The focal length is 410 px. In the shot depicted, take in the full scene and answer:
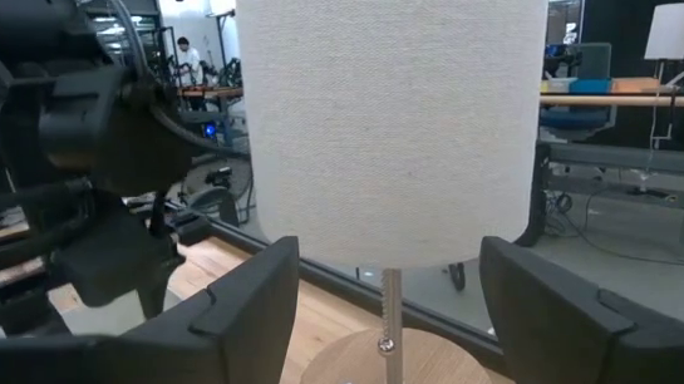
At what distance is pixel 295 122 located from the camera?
0.618 feet

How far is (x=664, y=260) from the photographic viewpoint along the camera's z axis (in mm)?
1842

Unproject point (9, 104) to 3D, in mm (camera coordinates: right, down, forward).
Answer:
(-202, -53, 251)

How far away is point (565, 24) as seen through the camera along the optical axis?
2.859 m

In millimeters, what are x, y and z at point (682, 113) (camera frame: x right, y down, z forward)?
(1540, -355, 1757)

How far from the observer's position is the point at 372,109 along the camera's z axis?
0.178 metres

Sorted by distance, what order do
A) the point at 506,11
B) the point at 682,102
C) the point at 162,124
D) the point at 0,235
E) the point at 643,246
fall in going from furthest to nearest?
1. the point at 643,246
2. the point at 682,102
3. the point at 0,235
4. the point at 162,124
5. the point at 506,11

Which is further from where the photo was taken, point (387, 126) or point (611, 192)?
point (611, 192)

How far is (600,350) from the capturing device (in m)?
0.062

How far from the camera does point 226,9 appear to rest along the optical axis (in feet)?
15.596

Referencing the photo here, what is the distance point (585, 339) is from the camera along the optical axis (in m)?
0.065

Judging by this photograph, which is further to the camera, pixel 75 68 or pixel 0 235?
pixel 0 235

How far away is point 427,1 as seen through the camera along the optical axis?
0.538 ft

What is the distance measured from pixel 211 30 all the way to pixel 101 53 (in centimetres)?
509.9

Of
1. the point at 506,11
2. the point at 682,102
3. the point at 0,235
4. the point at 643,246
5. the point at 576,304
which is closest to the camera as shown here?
the point at 576,304

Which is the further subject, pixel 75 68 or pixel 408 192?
pixel 75 68

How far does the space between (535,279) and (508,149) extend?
115mm

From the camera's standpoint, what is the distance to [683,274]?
1.723 meters

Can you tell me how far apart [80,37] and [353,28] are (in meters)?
0.222

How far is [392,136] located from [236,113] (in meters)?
4.224

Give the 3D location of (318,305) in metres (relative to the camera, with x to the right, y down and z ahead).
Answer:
(-0.026, 0.127, 0.459)

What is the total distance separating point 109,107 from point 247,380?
220 mm

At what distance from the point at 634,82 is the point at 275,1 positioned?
238.8cm
